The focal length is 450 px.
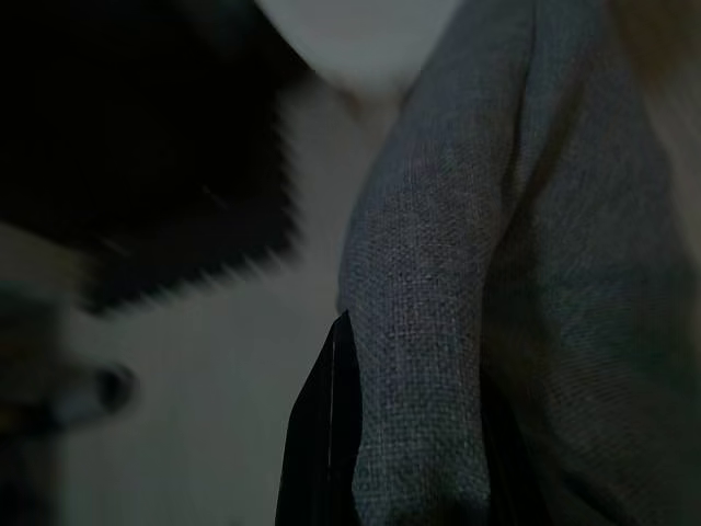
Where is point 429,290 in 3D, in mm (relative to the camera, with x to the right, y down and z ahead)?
(12, 5, 69)

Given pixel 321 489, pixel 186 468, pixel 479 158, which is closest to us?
pixel 321 489

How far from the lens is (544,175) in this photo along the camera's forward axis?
0.113 meters

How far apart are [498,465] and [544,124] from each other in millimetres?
90

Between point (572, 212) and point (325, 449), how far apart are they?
8.8cm

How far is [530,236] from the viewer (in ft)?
0.351

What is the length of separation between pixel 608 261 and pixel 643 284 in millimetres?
10

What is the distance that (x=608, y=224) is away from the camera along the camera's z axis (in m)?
0.118

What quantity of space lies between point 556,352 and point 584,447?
0.066 ft

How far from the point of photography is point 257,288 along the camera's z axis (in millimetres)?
893

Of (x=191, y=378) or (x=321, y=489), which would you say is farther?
(x=191, y=378)

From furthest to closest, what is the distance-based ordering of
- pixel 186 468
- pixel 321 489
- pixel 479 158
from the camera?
pixel 186 468
pixel 479 158
pixel 321 489

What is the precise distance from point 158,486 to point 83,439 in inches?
8.40

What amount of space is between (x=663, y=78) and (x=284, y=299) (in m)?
0.851

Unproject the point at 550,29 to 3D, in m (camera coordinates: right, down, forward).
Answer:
(0.060, -0.068, 0.133)

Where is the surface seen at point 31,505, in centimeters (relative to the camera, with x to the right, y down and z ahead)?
(-63.6, 49.6, 89.9)

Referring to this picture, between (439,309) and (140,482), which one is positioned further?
(140,482)

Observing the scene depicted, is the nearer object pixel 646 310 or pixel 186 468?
pixel 646 310

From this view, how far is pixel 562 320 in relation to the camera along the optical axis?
0.336 ft

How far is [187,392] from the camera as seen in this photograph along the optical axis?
869 mm

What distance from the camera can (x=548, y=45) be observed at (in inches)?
5.06

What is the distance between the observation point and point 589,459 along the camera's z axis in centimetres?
8.5

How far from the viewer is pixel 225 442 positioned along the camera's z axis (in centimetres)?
81.3
